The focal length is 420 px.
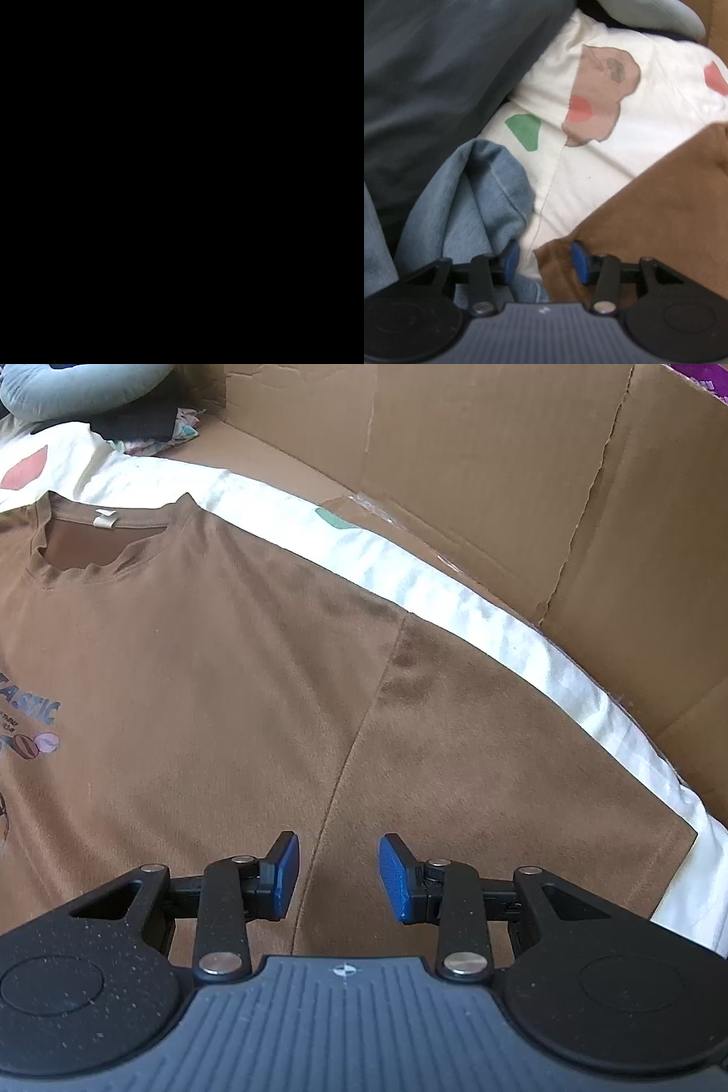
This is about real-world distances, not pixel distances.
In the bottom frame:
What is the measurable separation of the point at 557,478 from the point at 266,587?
7.50 inches

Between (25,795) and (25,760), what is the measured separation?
23 mm

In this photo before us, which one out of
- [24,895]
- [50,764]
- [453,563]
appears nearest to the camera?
[24,895]

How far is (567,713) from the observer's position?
21.4 cm

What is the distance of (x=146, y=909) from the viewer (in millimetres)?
63

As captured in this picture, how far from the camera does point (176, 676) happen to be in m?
0.213

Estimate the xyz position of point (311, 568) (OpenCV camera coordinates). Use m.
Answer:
(-0.034, -0.103, 0.254)

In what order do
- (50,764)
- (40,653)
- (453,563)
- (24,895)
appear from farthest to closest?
(453,563) > (40,653) > (50,764) > (24,895)

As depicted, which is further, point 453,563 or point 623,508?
point 453,563

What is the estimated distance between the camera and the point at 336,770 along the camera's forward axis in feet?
0.639

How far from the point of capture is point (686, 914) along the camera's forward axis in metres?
0.158

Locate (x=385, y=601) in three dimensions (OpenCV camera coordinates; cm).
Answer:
(1.4, -7.7, 24.5)

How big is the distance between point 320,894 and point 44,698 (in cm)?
20.2

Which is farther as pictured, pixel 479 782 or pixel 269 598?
pixel 269 598

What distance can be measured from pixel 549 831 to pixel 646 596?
0.140m

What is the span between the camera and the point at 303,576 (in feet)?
0.831

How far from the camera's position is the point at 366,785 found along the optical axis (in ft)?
0.631

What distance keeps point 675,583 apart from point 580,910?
0.614 feet

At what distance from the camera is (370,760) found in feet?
0.651

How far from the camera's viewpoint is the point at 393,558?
27.2 cm

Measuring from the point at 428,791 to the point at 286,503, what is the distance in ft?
0.825

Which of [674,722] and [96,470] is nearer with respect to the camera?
[674,722]

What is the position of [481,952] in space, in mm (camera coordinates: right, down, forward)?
(18, 34, 56)
